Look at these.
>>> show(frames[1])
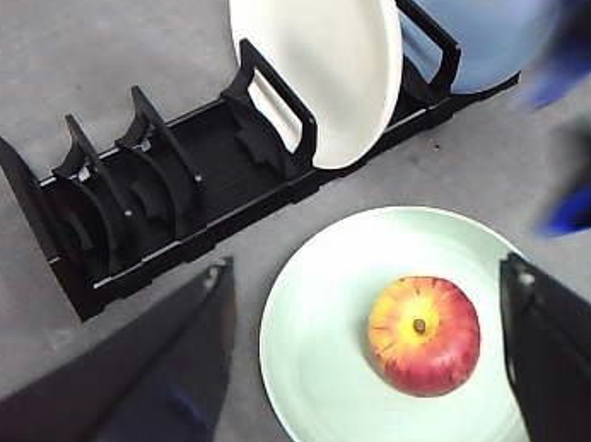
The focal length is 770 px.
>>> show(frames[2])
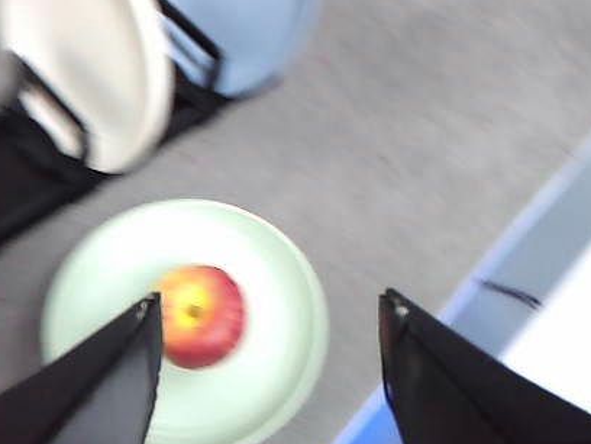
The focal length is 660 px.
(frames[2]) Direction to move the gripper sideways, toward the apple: left.
